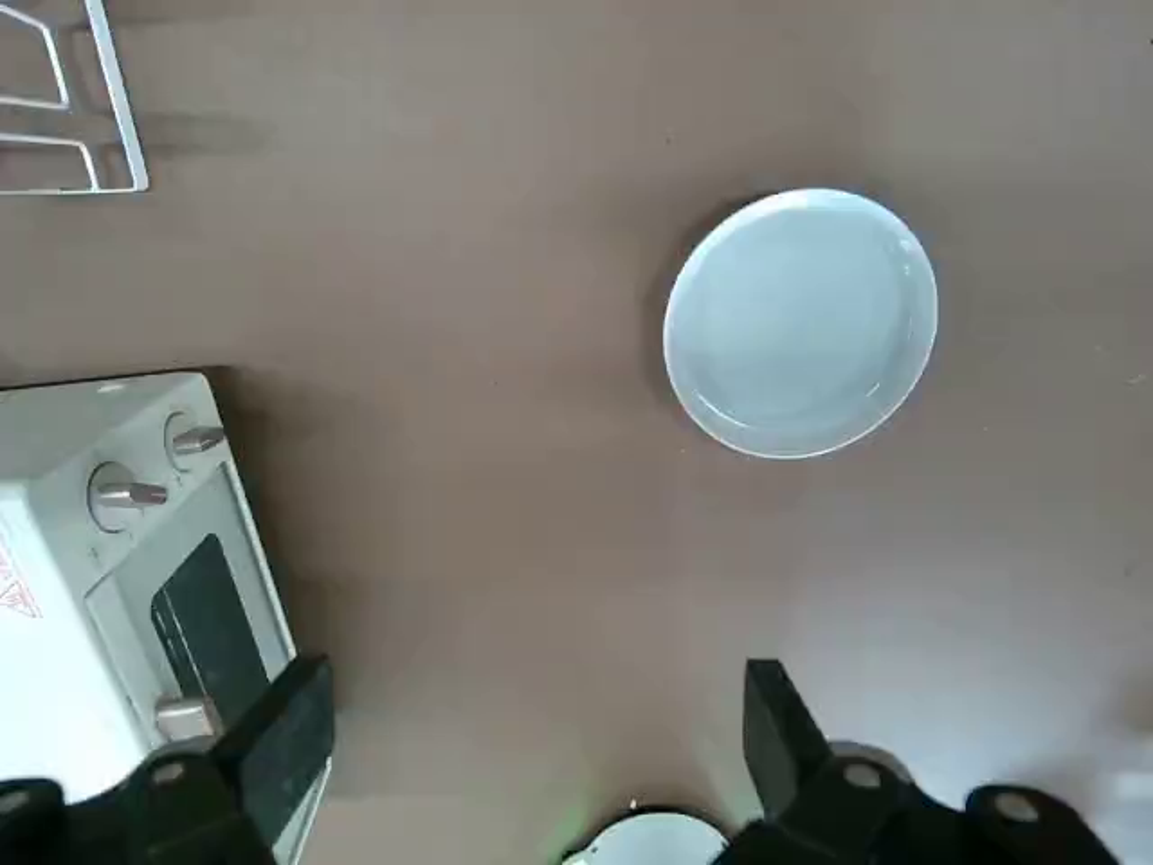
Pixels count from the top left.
narrower than 390 mm, the plate at (802, 307)? Yes or no?
yes
I want to know how far the plate at (802, 307) is from the camera.
479 mm
